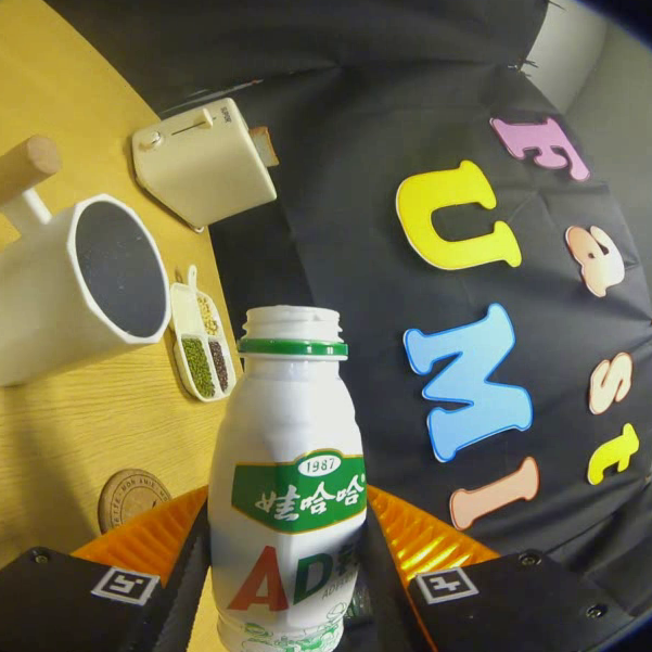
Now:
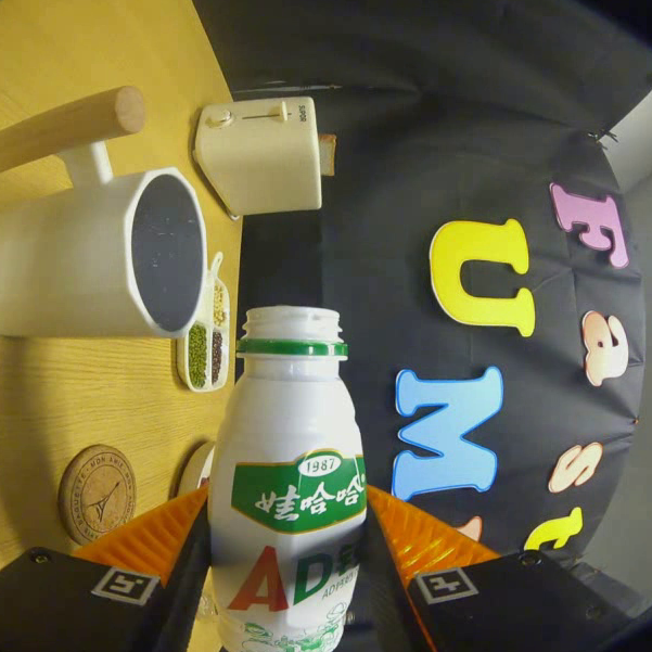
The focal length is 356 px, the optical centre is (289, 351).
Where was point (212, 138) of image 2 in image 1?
[149, 160]
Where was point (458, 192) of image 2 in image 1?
[405, 149]
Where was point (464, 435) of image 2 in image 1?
[488, 378]
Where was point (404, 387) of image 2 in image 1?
[413, 346]
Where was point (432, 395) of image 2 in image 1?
[443, 347]
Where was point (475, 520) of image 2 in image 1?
[528, 461]
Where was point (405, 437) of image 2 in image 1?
[429, 395]
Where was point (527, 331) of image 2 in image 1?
[516, 261]
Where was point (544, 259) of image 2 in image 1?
[508, 190]
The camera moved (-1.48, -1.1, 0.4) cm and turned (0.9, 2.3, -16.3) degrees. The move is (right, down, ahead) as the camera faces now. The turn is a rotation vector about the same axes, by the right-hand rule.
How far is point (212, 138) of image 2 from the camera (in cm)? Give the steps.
Same point in image 1: (149, 160)
Lens distortion: too large to triangulate
Estimated depth ≈ 36.3 cm
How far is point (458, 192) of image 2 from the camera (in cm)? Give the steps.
Same point in image 1: (405, 149)
Lens distortion: too large to triangulate
Estimated depth ≈ 72.0 cm
